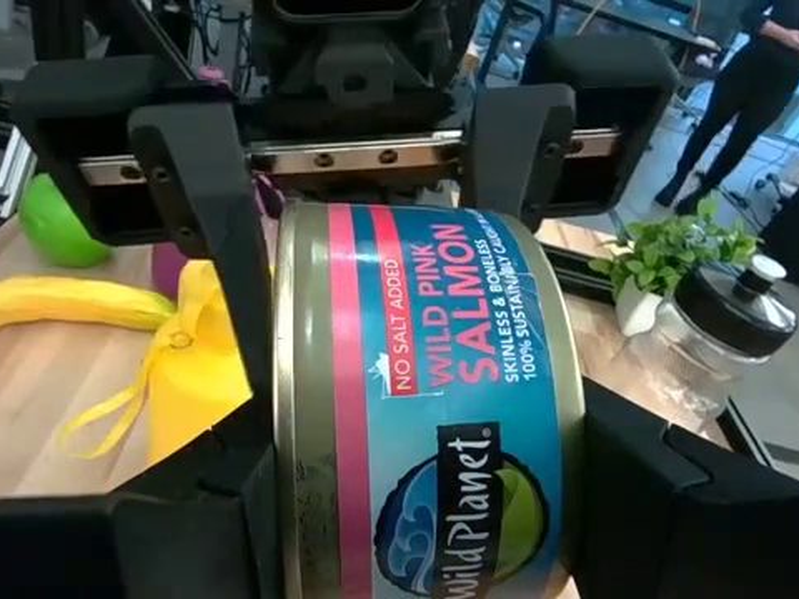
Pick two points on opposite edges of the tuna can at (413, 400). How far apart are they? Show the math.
Real span ≈ 4.4 cm
Edges: (275, 400), (581, 400)
Span in pixels = 581 - 275 = 306 px
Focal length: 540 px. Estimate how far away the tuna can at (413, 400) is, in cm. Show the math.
Distance from the camera = focal length × real span / span in pixels = 540 × 4.4 / 306 = 7.8 cm
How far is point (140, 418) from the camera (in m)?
0.383
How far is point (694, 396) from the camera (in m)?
0.344
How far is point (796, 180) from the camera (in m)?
3.800
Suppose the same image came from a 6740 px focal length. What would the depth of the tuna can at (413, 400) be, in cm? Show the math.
Distance from the camera = focal length × real span / span in pixels = 6740 × 4.4 / 306 = 96.9 cm
